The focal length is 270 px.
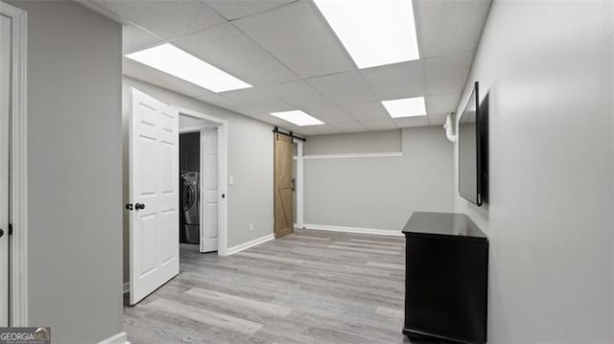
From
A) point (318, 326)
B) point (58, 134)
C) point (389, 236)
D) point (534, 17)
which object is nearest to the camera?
point (534, 17)

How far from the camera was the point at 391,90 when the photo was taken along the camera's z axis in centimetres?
330

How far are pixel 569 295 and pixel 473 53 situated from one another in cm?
217

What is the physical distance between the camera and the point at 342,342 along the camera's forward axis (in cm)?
201

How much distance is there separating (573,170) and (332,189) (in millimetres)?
5890

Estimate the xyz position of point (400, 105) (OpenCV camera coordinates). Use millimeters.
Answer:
(1404, -993, 4074)

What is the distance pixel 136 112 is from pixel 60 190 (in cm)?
122

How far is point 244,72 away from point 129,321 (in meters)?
2.48

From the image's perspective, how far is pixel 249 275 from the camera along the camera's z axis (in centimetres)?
343

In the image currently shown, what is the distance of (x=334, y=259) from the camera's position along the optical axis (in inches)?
164

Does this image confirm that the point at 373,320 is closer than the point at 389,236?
Yes

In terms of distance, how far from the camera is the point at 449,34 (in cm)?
203

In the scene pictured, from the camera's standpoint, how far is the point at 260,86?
10.5 ft

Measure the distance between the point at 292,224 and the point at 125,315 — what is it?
4087 millimetres

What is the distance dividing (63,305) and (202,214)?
2999 mm

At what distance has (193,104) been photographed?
147 inches

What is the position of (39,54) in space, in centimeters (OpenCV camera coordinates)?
(-152, -67, 155)

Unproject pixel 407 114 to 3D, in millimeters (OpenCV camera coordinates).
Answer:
(1712, -983, 4637)

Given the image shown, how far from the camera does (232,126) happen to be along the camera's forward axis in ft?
14.7

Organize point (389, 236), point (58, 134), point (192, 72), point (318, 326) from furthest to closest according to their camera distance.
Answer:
point (389, 236), point (192, 72), point (318, 326), point (58, 134)

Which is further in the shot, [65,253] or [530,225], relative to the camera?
[65,253]

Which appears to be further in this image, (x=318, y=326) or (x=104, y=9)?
(x=318, y=326)

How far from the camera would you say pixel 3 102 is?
144 centimetres
